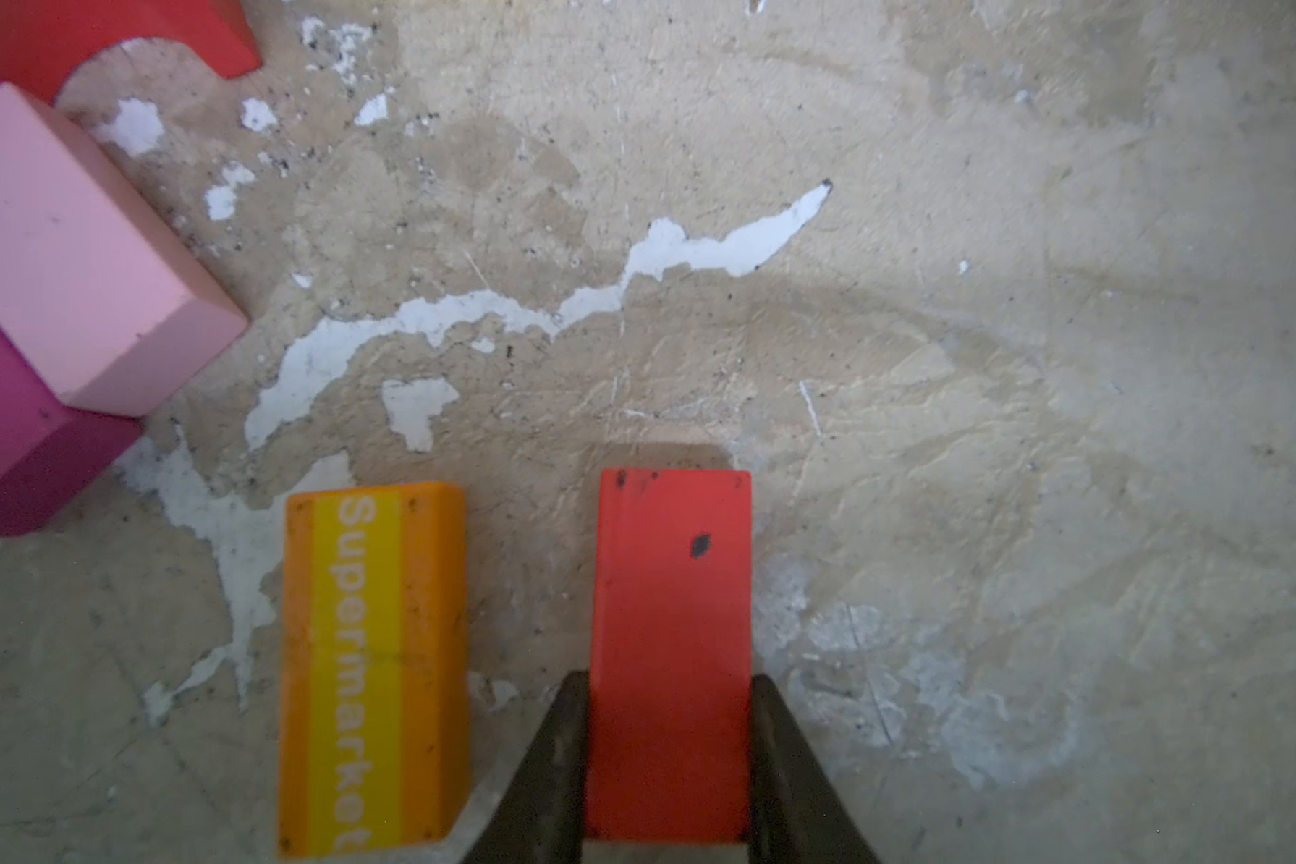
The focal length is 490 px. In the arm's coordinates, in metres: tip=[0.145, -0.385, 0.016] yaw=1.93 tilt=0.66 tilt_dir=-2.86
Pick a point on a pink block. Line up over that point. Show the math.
Pink block: pixel (87, 255)
Going straight down, the gripper lands at: (662, 710)
Error right in the image ≈ -0.112 m
Error up in the image ≈ 0.081 m
Image right, in the arm's axes = (cos(yaw), sin(yaw)) = (cos(1.93), sin(1.93)) = (-0.352, 0.936)
Image up, in the arm's axes = (-sin(yaw), cos(yaw)) = (-0.936, -0.352)
Move = error right × image right + error up × image up = -0.112 × (-0.352, 0.936) + 0.081 × (-0.936, -0.352) = (-0.036, -0.133) m
Target = tip + move = (0.145, -0.385) + (-0.036, -0.133) = (0.109, -0.518) m
Distance to move = √((-0.036)² + (-0.133)²) = 0.138 m
Already lined up (within 0.02 m)? 0.138 ≥ 0.02, so no
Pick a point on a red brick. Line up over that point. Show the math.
Red brick: pixel (670, 601)
Going straight down, the gripper lands at: (662, 710)
Error right in the image ≈ 0.001 m
Error up in the image ≈ 0.020 m
Image right, in the arm's axes = (cos(yaw), sin(yaw)) = (cos(1.93), sin(1.93)) = (-0.352, 0.936)
Image up, in the arm's axes = (-sin(yaw), cos(yaw)) = (-0.936, -0.352)
Move = error right × image right + error up × image up = 0.001 × (-0.352, 0.936) + 0.020 × (-0.936, -0.352) = (-0.019, -0.006) m
Target = tip + move = (0.145, -0.385) + (-0.019, -0.006) = (0.126, -0.391) m
Distance to move = √((-0.019)² + (-0.006)²) = 0.01992 m
Already lined up (within 0.02 m)? 0.01992 < 0.02, so yes
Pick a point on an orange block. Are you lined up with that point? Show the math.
Orange block: pixel (373, 670)
Going straight down, the gripper lands at: (662, 710)
Error right in the image ≈ -0.051 m
Error up in the image ≈ 0.010 m
Image right, in the arm's axes = (cos(yaw), sin(yaw)) = (cos(1.93), sin(1.93)) = (-0.352, 0.936)
Image up, in the arm's axes = (-sin(yaw), cos(yaw)) = (-0.936, -0.352)
Move = error right × image right + error up × image up = -0.051 × (-0.352, 0.936) + 0.010 × (-0.936, -0.352) = (0.009, -0.051) m
Target = tip + move = (0.145, -0.385) + (0.009, -0.051) = (0.154, -0.436) m
Distance to move = √(0.009² + (-0.051)²) = 0.052 m
Lined up (within 0.02 m)? 0.052 ≥ 0.02, so no
